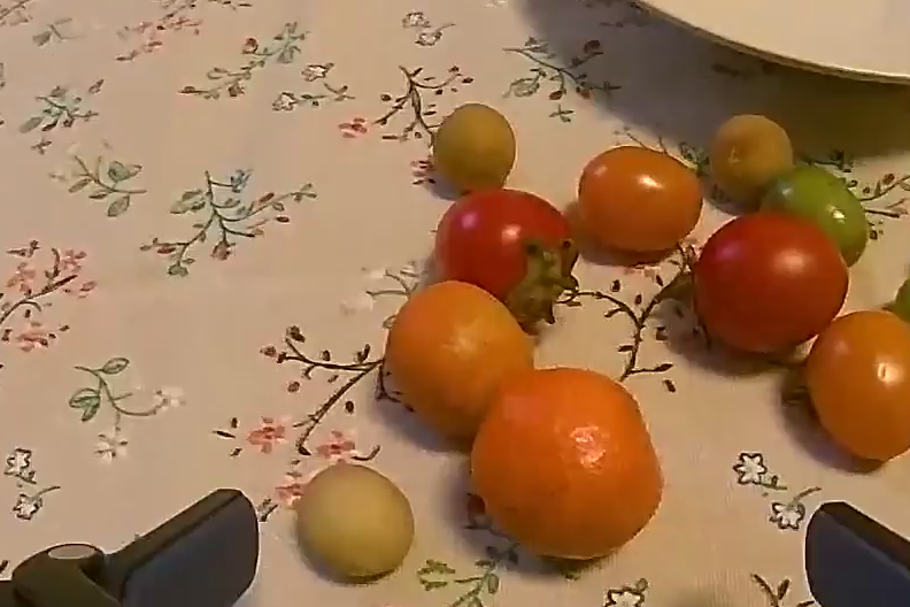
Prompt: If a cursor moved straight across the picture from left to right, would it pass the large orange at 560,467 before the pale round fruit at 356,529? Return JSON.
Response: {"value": "no"}

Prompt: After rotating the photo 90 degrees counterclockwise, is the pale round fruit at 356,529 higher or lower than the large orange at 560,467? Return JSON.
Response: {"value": "lower"}

